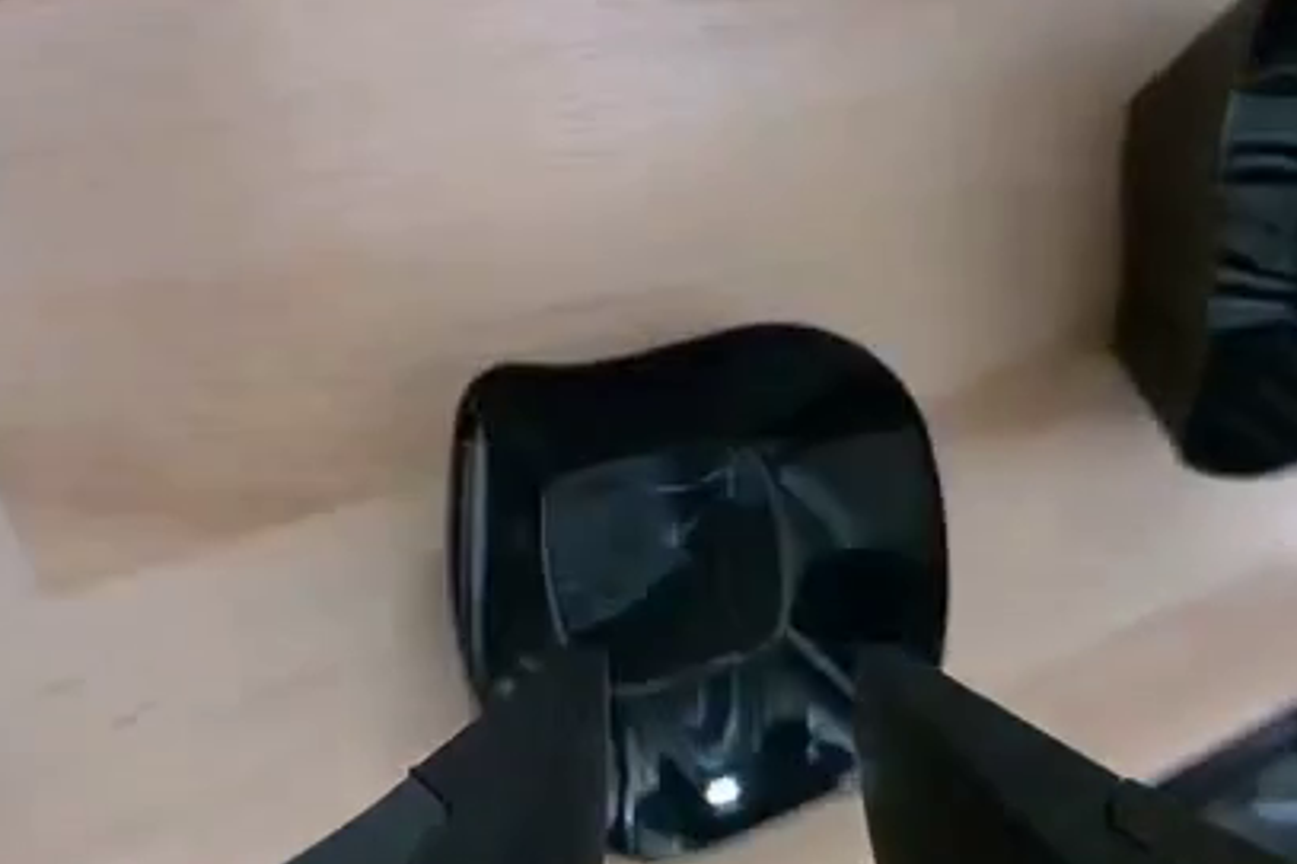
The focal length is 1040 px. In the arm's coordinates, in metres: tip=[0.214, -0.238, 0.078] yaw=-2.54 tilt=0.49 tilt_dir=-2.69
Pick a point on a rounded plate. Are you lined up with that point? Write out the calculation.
Rounded plate: pixel (696, 559)
Going straight down, the gripper lands at: (583, 547)
Error right in the picture ~ 0.016 m
Error up in the picture ~ -0.005 m
Picture right, in the arm's axes = (cos(yaw), sin(yaw)) = (cos(-2.54), sin(-2.54)) = (-0.824, -0.566)
Picture up, in the arm's axes = (-sin(yaw), cos(yaw)) = (0.566, -0.824)
Move = error right * picture right + error up * picture up = 0.016 * (-0.824, -0.566) + (-0.005) * (0.566, -0.824) = (-0.016, -0.005) m
New position = tip + move = (0.214, -0.238) + (-0.016, -0.005) = (0.198, -0.243) m
Distance to move = sqrt((-0.016)**2 + (-0.005)**2) = 0.017 m
Lined up (within 0.02 m)? 0.017 < 0.02, so yes
